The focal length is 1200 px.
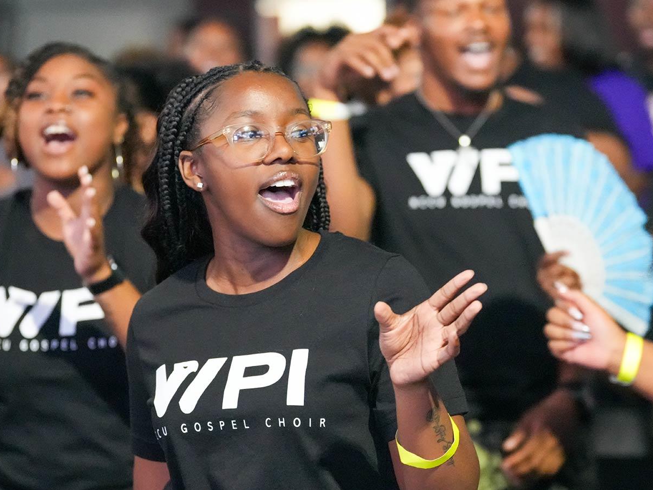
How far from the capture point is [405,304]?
2432 mm

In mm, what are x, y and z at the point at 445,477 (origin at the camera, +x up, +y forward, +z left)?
(-450, 2332, -231)

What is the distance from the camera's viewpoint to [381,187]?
12.6ft

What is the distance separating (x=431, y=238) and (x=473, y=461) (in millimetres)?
1472

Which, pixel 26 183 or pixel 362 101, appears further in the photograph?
pixel 26 183

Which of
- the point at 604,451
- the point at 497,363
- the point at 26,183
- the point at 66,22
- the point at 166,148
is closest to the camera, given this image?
the point at 166,148

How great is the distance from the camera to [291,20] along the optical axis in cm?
1111

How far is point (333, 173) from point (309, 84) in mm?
2958

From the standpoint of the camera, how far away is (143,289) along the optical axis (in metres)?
3.36

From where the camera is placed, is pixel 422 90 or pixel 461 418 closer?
pixel 461 418

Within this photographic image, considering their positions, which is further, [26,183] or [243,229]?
[26,183]

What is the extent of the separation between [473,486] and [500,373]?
1.40 m

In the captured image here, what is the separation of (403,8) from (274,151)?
1783 mm

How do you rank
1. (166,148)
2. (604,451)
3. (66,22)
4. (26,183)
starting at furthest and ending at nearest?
(66,22), (26,183), (604,451), (166,148)

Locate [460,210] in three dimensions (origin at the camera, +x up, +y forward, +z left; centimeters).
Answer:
(11, 383, -43)

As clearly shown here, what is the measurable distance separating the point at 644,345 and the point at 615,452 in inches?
69.1

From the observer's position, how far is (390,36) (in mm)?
3740

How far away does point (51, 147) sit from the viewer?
3520mm

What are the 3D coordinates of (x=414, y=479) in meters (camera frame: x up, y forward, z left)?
(-0.46, 2.34, -0.17)

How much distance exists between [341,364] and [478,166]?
160 cm

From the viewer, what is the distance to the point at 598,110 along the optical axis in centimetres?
546

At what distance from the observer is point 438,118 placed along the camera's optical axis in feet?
13.1

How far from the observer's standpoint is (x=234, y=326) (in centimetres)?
256
